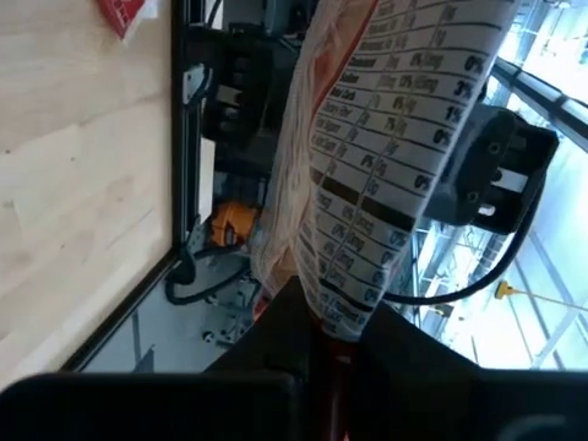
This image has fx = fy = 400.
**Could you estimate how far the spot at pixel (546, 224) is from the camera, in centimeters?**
It's roughly 388.6 cm from the lens.

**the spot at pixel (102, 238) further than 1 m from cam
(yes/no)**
No.

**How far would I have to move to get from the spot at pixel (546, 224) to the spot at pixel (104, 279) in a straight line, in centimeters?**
My estimate is 427.5 cm.

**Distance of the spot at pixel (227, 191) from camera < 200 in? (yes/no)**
Yes.

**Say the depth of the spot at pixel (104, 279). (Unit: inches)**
The depth is 21.4 in.

